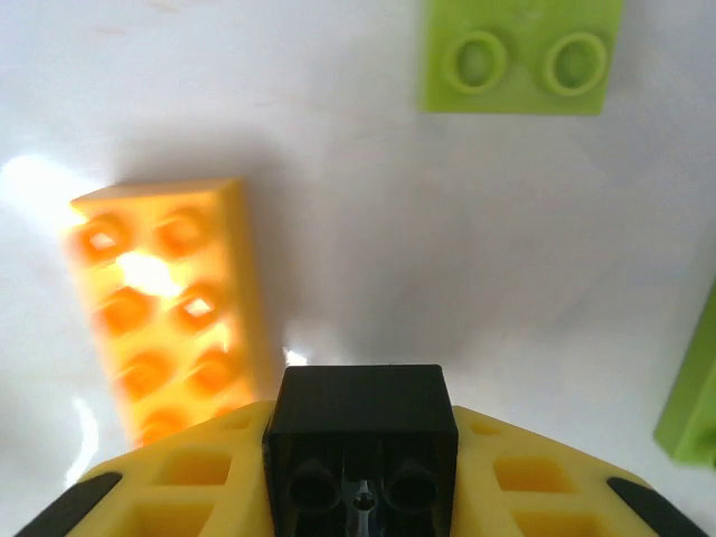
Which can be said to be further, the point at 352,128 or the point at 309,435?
the point at 352,128

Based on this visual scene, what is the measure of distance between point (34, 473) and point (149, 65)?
131 millimetres

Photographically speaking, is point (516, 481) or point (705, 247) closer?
point (516, 481)

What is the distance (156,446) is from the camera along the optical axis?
7.2 cm

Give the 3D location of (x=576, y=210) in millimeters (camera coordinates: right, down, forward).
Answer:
(51, -13, 101)

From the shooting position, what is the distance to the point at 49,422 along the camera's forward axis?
5.11 inches

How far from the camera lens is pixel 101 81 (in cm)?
9.4

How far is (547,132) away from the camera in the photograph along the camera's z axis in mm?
95

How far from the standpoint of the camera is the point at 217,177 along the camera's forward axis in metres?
0.101

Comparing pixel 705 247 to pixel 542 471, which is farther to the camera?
pixel 705 247

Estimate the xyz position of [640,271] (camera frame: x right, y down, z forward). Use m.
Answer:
(0.069, 0.001, 0.106)

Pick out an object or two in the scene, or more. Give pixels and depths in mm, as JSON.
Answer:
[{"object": "orange long brick", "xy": [168, 313], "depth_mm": 93}, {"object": "black brick", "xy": [360, 431], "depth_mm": 70}, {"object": "lime brick", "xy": [520, 54], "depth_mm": 72}]

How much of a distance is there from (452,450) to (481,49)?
0.065 m

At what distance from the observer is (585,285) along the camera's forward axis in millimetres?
108

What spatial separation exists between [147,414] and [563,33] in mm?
115

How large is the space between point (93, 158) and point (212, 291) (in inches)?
1.73

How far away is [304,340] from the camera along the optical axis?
4.58 inches

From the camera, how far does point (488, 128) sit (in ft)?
0.311
